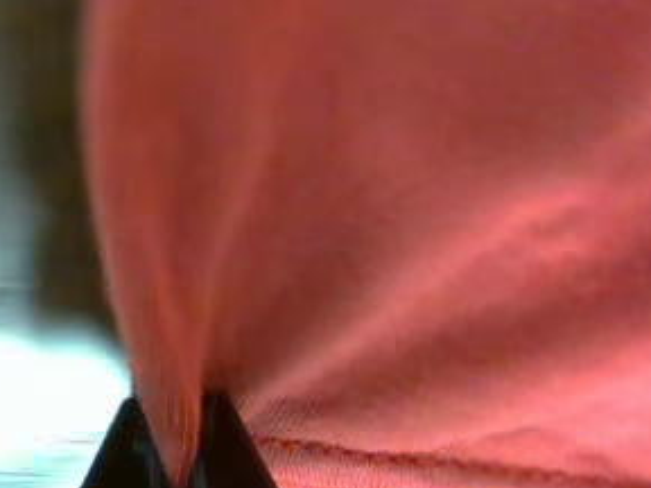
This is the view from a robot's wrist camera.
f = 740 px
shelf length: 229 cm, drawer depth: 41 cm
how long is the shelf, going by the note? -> 229 cm
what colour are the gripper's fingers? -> the gripper's fingers are black.
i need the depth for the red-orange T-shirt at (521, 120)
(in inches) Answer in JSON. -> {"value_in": 3.7}
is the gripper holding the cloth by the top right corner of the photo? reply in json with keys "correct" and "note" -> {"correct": false, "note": "the gripper is pinching the cloth near the bottom left of the photo"}
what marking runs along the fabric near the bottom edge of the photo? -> a stitched seam line
